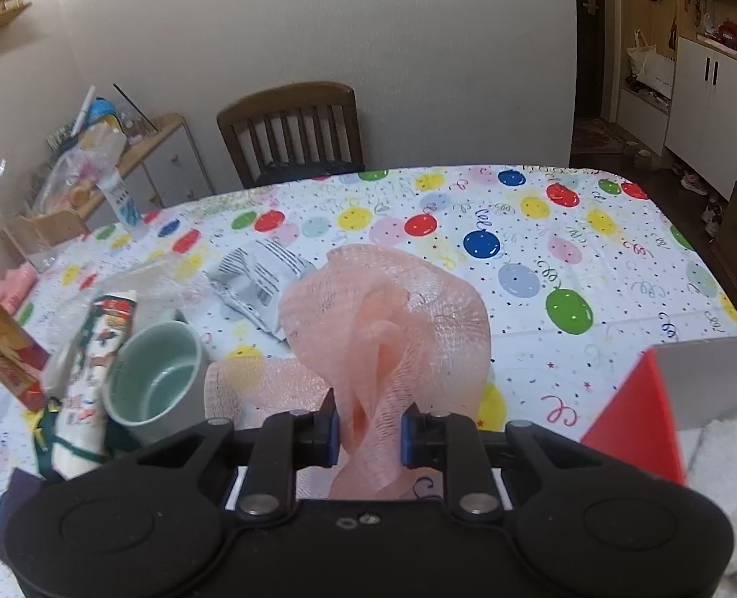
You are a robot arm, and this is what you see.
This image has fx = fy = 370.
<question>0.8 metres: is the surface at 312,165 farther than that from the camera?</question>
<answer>Yes.</answer>
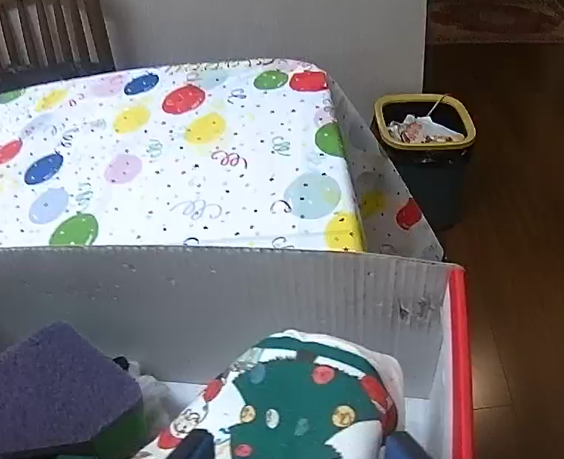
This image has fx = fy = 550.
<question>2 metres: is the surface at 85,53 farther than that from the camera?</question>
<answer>No.</answer>
